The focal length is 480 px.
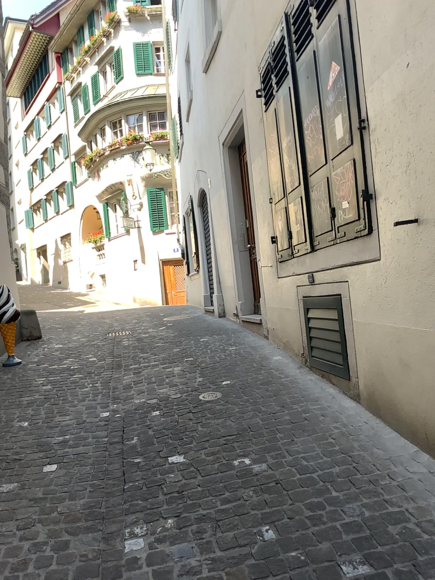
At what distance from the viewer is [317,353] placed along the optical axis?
4156mm

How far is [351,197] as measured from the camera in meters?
3.16

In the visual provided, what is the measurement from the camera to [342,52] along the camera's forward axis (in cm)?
307

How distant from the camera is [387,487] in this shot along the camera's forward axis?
234 centimetres

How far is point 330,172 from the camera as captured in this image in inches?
136

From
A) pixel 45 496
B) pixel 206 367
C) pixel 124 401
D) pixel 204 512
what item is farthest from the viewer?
pixel 206 367

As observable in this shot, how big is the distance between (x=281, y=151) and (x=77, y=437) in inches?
117

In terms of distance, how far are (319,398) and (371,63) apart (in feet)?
7.45

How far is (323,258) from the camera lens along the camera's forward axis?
379 cm

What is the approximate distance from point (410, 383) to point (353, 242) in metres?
1.00

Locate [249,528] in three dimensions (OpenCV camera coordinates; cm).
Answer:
(14, 106, 214)

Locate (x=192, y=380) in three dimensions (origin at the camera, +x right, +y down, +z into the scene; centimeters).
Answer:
(-24, 85, 446)

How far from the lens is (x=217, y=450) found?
294 cm

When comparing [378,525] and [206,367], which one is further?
[206,367]

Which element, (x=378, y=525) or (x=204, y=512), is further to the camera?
(x=204, y=512)

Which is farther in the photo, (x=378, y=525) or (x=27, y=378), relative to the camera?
(x=27, y=378)

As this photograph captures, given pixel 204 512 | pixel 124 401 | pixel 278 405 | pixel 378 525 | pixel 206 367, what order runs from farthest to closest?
1. pixel 206 367
2. pixel 124 401
3. pixel 278 405
4. pixel 204 512
5. pixel 378 525

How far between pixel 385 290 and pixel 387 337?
0.94ft

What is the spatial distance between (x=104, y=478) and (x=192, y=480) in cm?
53

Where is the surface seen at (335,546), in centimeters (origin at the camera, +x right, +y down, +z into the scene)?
(48, 105, 197)

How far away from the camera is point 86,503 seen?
2.49m

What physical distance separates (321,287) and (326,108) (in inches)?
53.5

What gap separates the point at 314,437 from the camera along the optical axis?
2967mm
